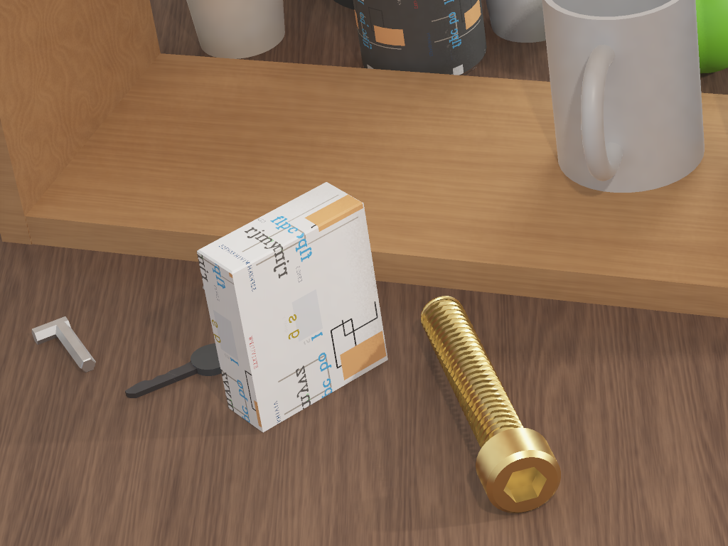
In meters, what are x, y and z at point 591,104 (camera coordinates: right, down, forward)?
(0.100, -0.074, 1.068)

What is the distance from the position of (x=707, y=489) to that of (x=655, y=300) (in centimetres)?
12.6

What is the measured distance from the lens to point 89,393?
3.551 ft

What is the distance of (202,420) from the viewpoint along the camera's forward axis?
1055 mm

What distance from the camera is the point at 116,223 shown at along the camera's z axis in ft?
3.824

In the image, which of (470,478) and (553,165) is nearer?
(470,478)

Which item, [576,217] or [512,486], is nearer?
[512,486]

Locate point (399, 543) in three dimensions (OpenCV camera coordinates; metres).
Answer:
(0.014, 0.108, 0.971)

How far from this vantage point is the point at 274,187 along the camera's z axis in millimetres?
1174

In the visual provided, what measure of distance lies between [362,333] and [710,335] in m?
0.151

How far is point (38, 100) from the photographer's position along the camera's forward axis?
1183 millimetres

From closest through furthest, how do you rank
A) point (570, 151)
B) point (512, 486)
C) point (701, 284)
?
point (512, 486), point (701, 284), point (570, 151)

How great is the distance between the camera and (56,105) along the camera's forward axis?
3.938ft

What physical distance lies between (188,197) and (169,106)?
0.091 meters

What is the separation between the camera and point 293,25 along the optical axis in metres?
1.341

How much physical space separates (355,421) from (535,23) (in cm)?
32.5

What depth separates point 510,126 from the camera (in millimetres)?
1191

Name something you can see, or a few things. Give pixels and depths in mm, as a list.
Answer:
- mug (625,91): 1099 mm
- box (293,305): 1024 mm
